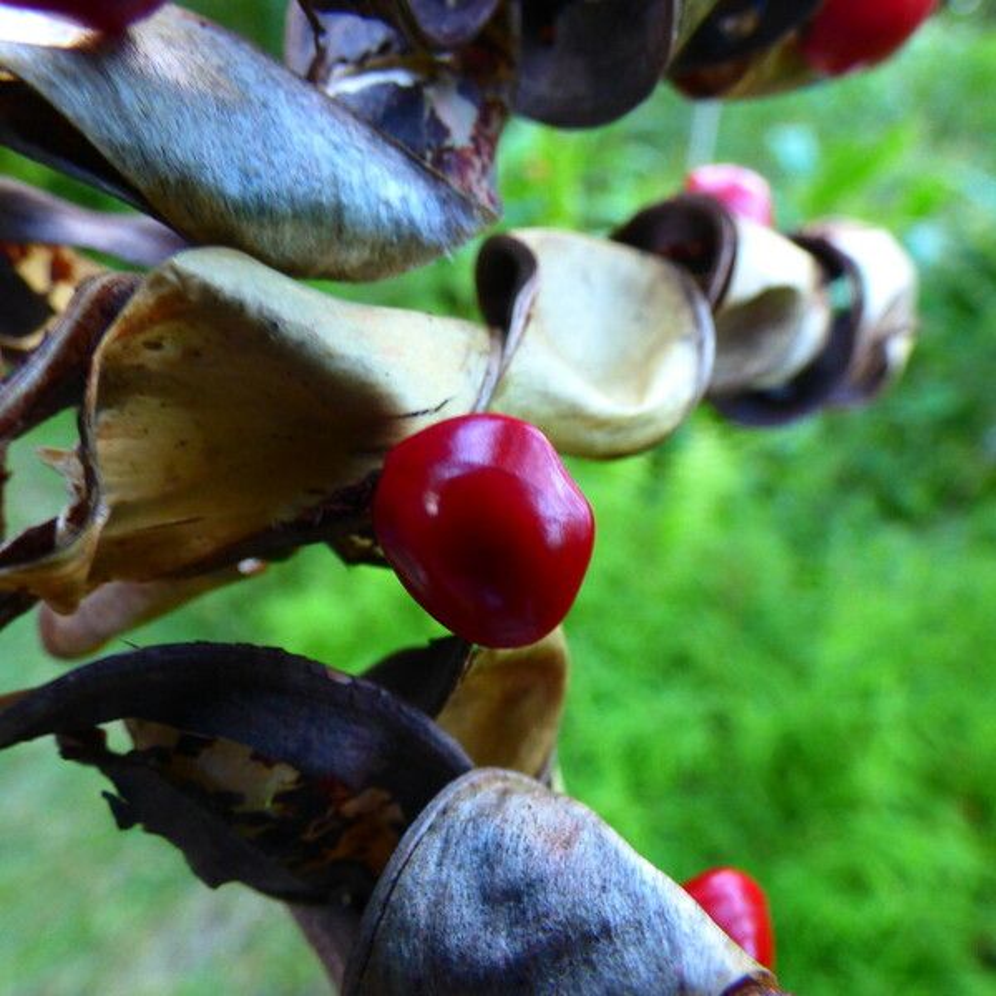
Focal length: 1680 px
<question>How wide must the gripper open to fit around the brown dried pod at (595, 339)? Tell me briefly.</question>
<answer>About 11 millimeters.</answer>
<question>Find the distance between the brown dried pod at (595, 339) and the camera. Tell me briefly.</question>
<answer>The depth is 73 millimeters.</answer>
